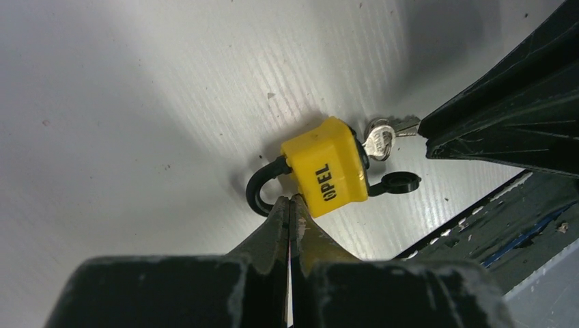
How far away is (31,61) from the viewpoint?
12.2 cm

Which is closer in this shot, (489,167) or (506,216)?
(489,167)

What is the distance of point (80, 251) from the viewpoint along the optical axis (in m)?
0.15

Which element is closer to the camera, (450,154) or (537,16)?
(450,154)

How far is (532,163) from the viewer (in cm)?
15.2

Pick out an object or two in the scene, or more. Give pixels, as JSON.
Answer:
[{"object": "black shackle", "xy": [263, 192]}]

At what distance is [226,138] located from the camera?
15.7cm

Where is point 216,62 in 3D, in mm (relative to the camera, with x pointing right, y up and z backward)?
(-38, 50, -145)

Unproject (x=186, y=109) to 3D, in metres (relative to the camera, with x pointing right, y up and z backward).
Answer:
(-0.054, 0.028, -0.147)

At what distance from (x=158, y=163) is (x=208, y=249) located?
0.06m

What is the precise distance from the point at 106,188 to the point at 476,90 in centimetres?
19.1

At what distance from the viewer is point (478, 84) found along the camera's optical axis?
0.484 ft

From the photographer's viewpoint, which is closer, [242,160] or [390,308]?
[390,308]

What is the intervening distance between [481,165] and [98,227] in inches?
10.12

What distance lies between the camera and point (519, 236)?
10.47 inches

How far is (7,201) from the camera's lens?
0.13 m

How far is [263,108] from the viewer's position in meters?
0.16

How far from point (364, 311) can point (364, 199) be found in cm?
13.5
